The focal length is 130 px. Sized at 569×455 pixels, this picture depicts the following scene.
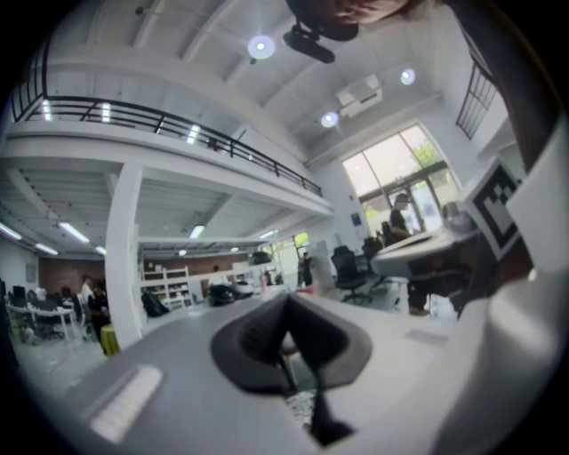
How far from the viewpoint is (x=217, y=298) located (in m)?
1.431
